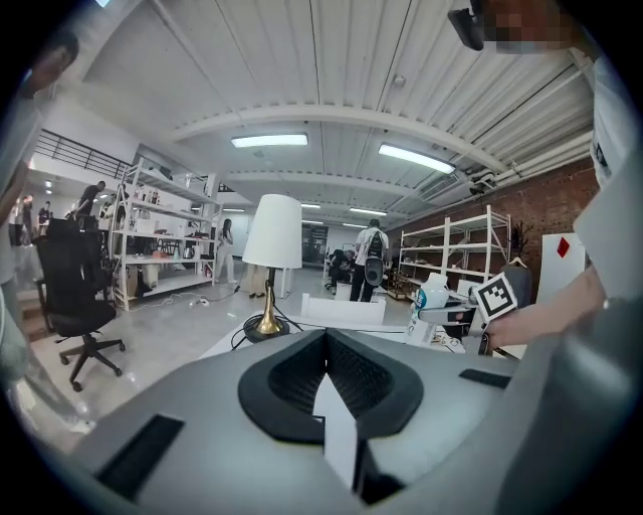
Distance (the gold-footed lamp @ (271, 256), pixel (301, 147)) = 2.93 m.
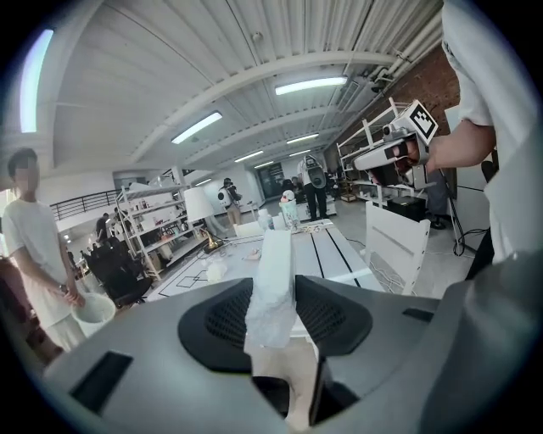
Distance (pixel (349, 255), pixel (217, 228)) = 4.66 m.
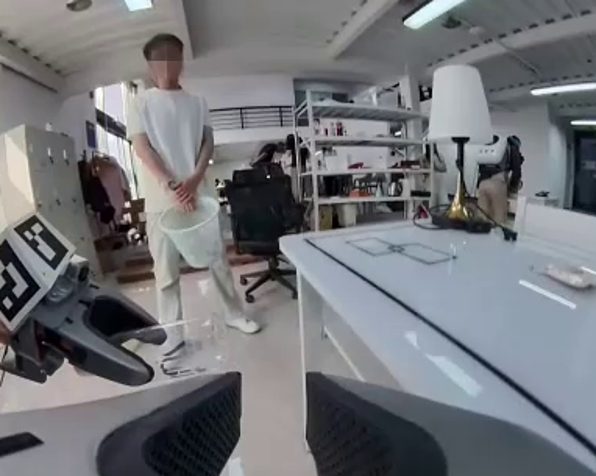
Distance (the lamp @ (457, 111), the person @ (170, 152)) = 1.11 m.
